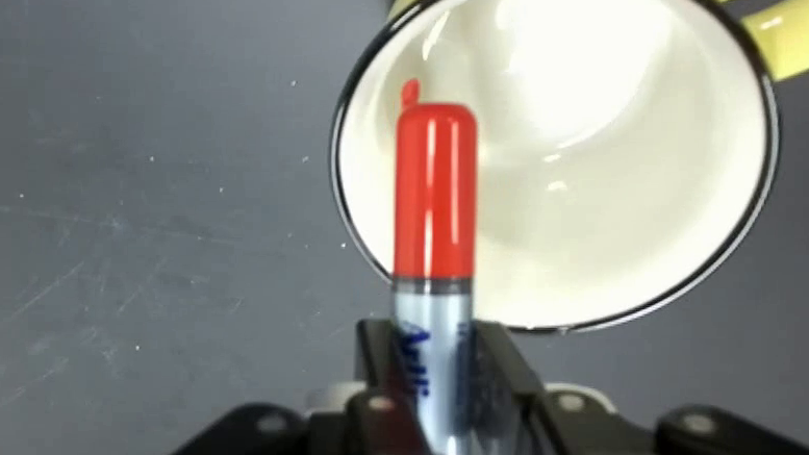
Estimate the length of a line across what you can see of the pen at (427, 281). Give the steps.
Physical size ≈ 1.7 cm
Edges: (392, 281), (472, 283)
Size in the image = √((472 - 392)² + (283 - 281)²) = 80 px
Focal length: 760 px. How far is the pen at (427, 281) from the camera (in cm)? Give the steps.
Depth = focal length · physical size / size in the image = 760 · 1.7 / 80 = 16.1 cm
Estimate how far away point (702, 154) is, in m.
0.168
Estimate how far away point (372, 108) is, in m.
0.178
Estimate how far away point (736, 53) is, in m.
0.152
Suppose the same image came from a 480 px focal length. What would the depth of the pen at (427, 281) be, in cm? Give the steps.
Depth = focal length · physical size / size in the image = 480 · 1.7 / 80 = 10.2 cm
